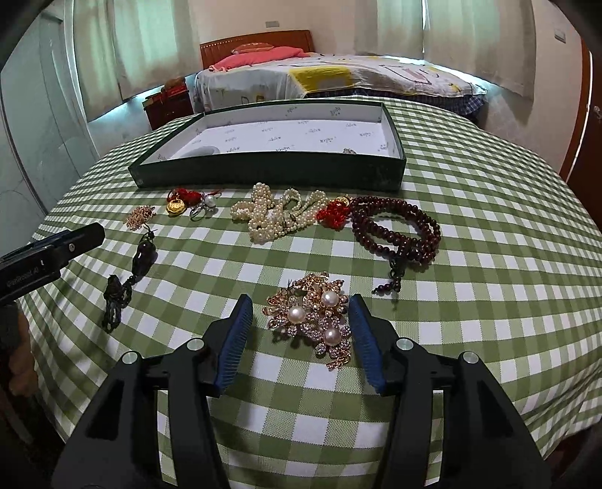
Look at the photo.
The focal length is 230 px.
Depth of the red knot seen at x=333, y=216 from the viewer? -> 16.8 centimeters
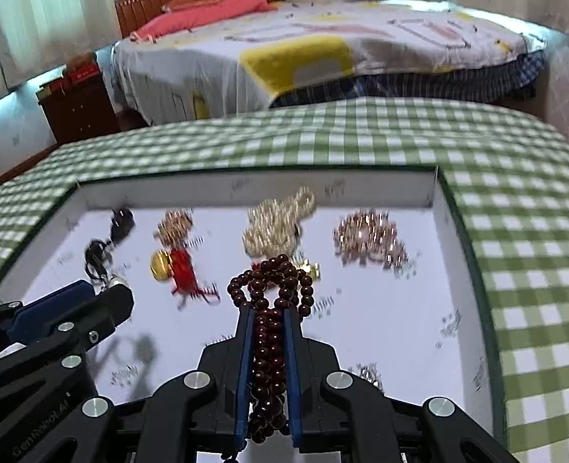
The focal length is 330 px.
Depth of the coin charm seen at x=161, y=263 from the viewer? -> 21.2 centimeters
